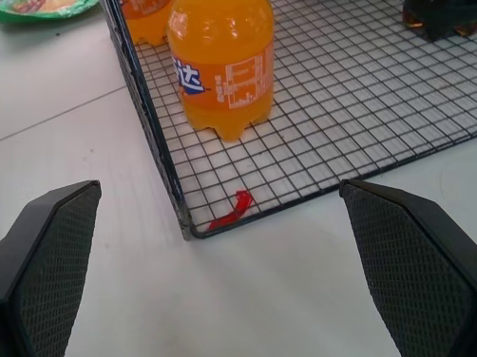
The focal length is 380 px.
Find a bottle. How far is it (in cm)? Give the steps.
Pixel: (220, 19)
Edge pixels: (167, 34), (273, 31)
Size in the image = sqrt((273 - 167)**2 + (34 - 31)**2) = 106 px
Physical size ~ 5.9 cm
Distance from the camera = focal length * physical size / size in the image = 380 * 5.9 / 106 = 21.2 cm
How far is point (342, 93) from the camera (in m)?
0.270
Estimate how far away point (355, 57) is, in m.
0.294
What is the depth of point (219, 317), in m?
0.178
